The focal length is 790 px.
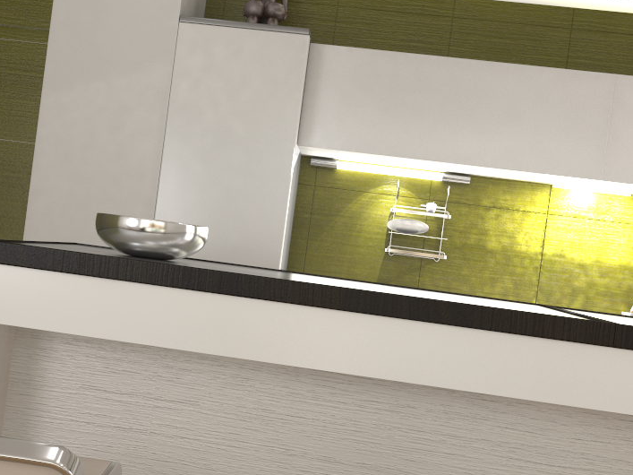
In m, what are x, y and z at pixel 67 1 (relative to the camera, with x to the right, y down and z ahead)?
(-1.03, -0.97, 3.23)

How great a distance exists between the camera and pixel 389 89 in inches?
130

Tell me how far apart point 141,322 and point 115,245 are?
1.06 feet

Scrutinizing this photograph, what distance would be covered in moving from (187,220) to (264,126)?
1.60ft

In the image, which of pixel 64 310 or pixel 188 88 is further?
pixel 188 88

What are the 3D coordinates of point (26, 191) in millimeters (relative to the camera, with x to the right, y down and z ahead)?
(-1200, -191, 3217)

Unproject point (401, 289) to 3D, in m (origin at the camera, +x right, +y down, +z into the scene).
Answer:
(0.24, 0.15, 2.24)

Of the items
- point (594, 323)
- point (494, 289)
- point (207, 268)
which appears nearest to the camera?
point (594, 323)

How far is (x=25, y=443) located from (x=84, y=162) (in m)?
2.16

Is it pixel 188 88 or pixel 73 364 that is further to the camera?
pixel 188 88

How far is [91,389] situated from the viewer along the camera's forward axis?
2046 millimetres

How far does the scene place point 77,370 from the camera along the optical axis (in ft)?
6.72

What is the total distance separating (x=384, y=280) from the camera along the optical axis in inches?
143

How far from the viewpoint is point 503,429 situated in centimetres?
201

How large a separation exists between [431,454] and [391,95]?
172 cm

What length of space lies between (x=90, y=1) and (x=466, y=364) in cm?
228

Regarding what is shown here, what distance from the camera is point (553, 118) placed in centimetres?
329

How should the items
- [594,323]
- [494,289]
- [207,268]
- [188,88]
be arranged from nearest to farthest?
[594,323]
[207,268]
[188,88]
[494,289]

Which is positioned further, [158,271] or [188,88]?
[188,88]

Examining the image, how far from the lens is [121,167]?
10.5 feet

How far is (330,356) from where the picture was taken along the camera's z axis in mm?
1822

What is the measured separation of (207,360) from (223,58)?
61.8 inches

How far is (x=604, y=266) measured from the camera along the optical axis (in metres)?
3.60
